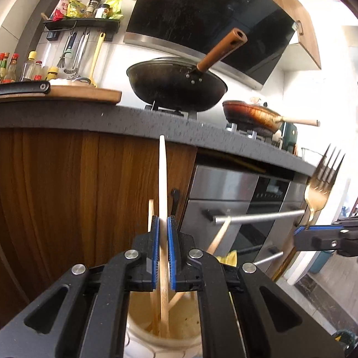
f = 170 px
The spot at pixel (182, 133): less than 60cm from camera? True or false?
true
The dark stone counter at (98, 116): less than 9cm from camera? True or false?
false
The black wok at (178, 83): less than 90cm from camera? True or false?
true
